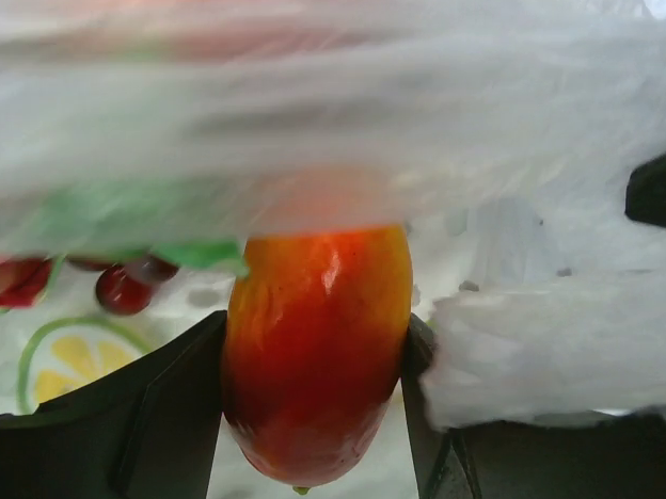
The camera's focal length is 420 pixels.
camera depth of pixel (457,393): 81 millimetres
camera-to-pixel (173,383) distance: 93 millimetres
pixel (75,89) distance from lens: 172 millimetres
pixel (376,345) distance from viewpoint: 106 millimetres
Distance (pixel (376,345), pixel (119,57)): 157 millimetres
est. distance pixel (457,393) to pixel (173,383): 62 millimetres
